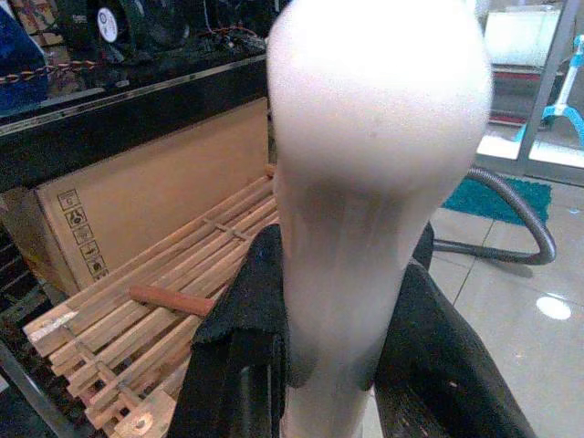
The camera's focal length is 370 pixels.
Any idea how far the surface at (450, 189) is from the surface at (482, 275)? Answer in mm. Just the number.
1241
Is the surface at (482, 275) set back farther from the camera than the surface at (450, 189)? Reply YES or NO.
YES
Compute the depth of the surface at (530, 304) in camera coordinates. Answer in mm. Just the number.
1056
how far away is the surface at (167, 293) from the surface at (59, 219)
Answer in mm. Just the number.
228
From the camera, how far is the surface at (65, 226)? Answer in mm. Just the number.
566
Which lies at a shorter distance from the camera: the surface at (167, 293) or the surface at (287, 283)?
surface at (287, 283)
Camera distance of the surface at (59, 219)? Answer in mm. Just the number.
557
